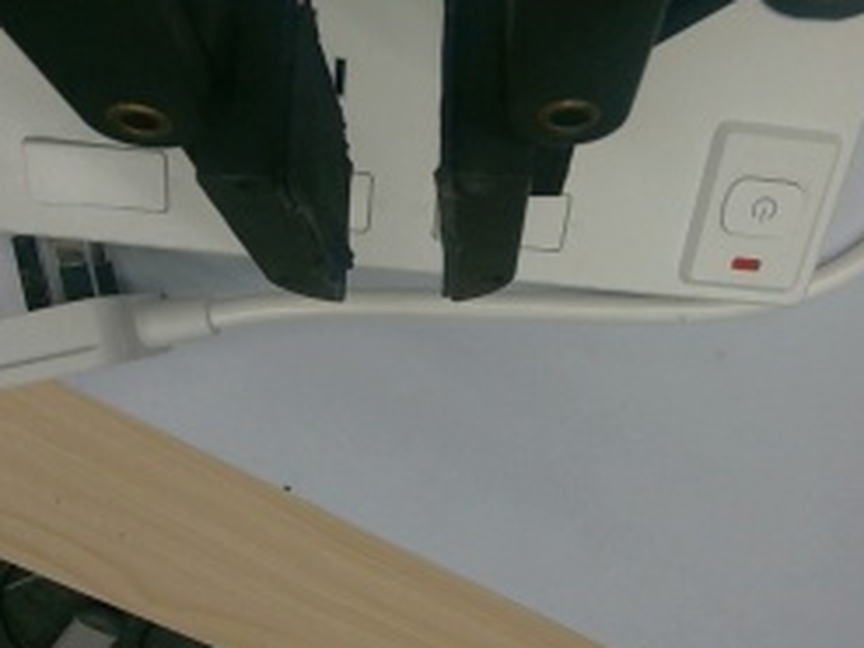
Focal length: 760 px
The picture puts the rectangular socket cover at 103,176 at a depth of 161 mm.
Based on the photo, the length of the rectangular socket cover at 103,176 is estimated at 29 mm.
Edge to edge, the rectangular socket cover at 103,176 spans 13 mm.
